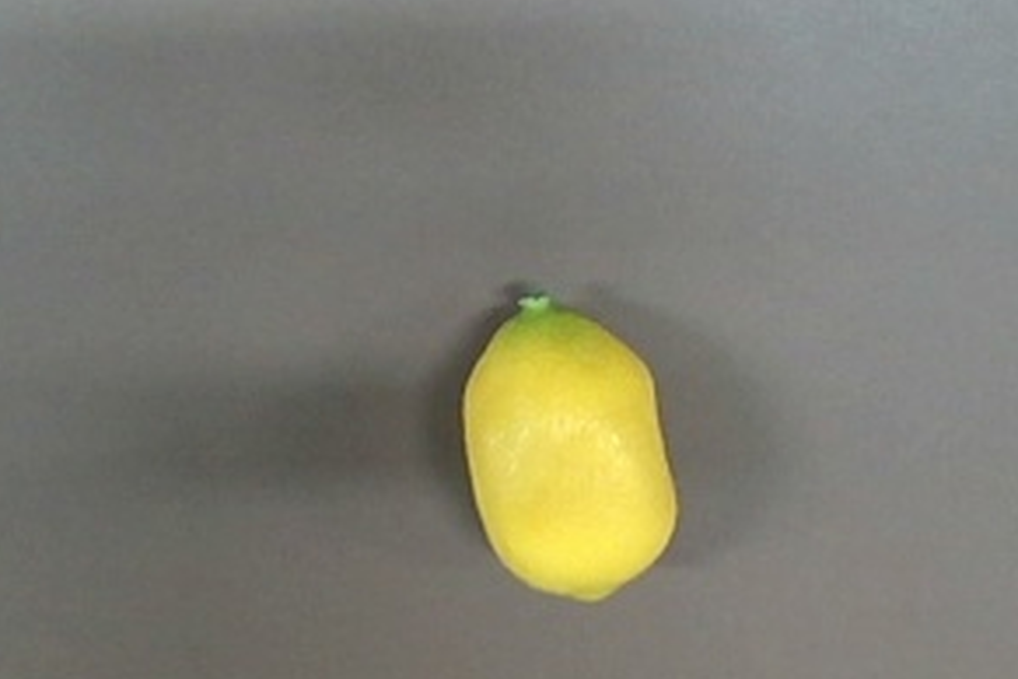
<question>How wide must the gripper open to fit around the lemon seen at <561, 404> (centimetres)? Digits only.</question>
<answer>5.7</answer>
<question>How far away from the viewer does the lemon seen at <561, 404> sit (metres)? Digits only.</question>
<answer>0.381</answer>
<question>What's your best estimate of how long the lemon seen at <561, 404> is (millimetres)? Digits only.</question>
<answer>93</answer>
